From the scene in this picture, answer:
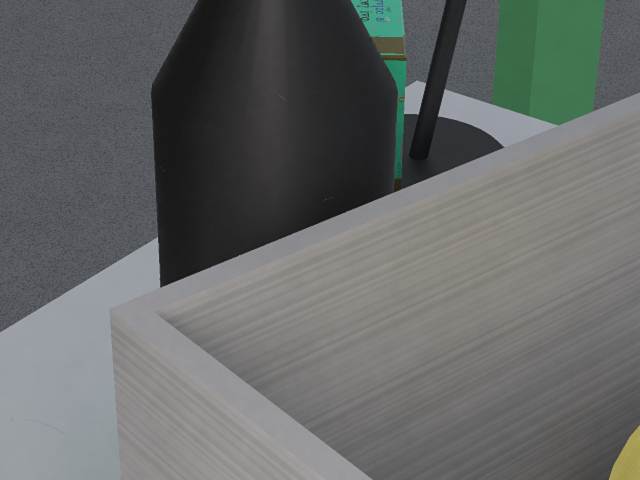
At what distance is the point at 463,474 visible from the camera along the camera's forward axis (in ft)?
1.971

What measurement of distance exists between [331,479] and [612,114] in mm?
232

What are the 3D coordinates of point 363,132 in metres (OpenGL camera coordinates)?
(0.015, 0.037, -0.536)

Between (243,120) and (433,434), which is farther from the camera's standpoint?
(433,434)

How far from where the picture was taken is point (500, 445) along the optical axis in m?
0.609

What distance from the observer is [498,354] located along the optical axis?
22.94 inches

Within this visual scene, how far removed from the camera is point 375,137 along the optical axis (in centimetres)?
54.3

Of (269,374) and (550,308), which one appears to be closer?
(269,374)

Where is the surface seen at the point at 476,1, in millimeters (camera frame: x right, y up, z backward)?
(314, 479, -3158)

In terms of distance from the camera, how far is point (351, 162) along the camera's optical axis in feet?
1.764

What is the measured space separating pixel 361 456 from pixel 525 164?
11.7 centimetres

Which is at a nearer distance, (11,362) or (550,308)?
(550,308)

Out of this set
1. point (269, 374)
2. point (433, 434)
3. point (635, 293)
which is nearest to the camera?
point (269, 374)

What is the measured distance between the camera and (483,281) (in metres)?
0.558

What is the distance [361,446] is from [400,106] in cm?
14.4

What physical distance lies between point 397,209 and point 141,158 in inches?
82.17

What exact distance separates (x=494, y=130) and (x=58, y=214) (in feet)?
4.791

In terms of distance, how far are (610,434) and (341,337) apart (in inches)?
7.45

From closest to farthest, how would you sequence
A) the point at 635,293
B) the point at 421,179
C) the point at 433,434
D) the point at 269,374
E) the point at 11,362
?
the point at 269,374, the point at 433,434, the point at 635,293, the point at 11,362, the point at 421,179

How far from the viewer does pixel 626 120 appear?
0.574 m

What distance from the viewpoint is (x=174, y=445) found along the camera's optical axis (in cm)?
45.5

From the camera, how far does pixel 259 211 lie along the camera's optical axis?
537 millimetres

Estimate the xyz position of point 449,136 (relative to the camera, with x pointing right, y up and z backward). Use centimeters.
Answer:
(8.2, 6.6, -99.9)
